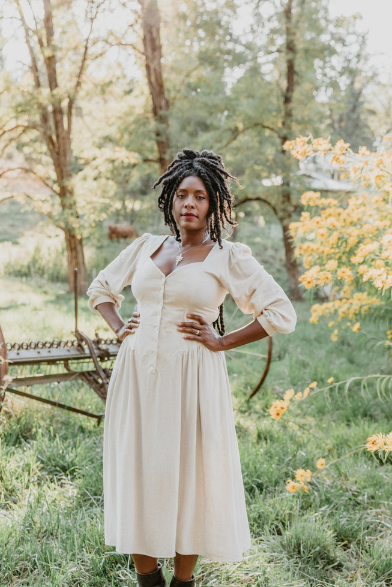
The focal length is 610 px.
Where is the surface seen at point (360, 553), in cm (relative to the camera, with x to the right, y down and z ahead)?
(90, 142, 327)

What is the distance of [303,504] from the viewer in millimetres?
3732

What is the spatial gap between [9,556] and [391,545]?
201 centimetres

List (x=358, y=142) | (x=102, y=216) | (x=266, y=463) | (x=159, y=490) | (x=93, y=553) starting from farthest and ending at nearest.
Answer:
(x=358, y=142) > (x=102, y=216) > (x=266, y=463) > (x=93, y=553) > (x=159, y=490)

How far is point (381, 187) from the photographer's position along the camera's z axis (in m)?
4.45

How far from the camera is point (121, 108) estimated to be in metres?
11.5

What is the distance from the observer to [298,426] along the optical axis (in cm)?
501

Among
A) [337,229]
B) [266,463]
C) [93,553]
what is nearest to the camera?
[93,553]

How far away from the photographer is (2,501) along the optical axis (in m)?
3.58

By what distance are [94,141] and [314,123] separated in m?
4.06

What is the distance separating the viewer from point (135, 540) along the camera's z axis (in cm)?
247

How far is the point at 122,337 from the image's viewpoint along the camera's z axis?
265 centimetres

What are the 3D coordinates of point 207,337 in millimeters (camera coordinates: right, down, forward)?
(47, 185, 2514)

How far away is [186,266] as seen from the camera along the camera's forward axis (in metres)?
2.53

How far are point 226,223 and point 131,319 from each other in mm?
990

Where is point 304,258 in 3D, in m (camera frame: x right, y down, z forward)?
(0.91, -0.30, 5.10)

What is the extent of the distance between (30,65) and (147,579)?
33.3ft

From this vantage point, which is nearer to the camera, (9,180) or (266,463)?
(266,463)

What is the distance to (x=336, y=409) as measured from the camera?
5.57 metres

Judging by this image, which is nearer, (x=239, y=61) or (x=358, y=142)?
(x=239, y=61)

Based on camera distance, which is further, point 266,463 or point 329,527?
point 266,463

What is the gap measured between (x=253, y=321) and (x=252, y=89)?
8925 mm

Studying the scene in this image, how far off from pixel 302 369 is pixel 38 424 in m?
3.07
